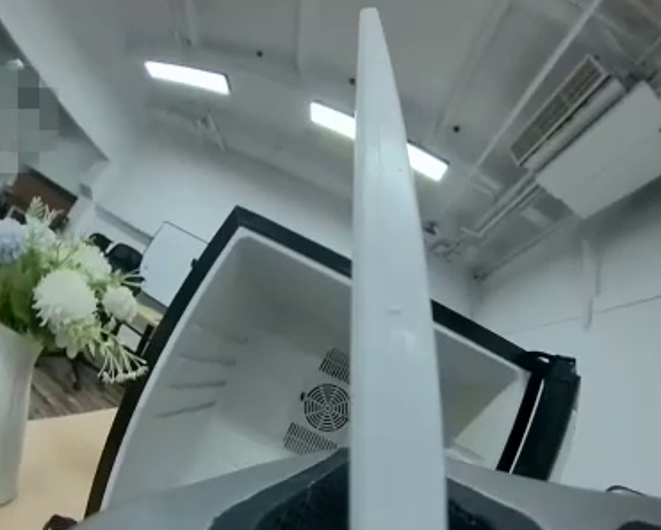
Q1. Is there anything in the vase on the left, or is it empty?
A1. The vase is filled with flowers.

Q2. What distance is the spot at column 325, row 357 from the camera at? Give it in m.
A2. approx. 0.446 m

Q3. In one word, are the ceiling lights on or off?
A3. On

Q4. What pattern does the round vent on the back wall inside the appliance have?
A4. Concentric rings of slots

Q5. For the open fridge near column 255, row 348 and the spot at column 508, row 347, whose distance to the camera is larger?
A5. the open fridge near column 255, row 348

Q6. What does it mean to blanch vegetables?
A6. Boil briefly, then chill in ice water

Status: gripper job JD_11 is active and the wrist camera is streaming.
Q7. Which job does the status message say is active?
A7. The active job is JD_11.

